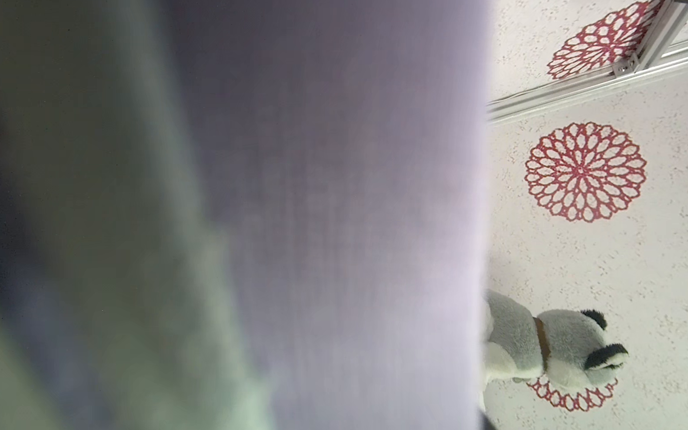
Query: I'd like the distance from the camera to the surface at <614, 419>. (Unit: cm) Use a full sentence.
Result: From the viewpoint of this photo, the surface at <614, 419> is 57.1 centimeters away.
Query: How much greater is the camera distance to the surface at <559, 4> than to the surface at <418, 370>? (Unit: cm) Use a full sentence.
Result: How much farther the surface at <559, 4> is than the surface at <418, 370> from the camera: 33.1 centimeters.
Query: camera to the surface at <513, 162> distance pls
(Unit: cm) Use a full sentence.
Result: The distance between the lens and the surface at <513, 162> is 68.7 centimeters.
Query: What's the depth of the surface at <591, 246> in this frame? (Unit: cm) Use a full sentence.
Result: The surface at <591, 246> sits 60.9 centimeters from the camera.
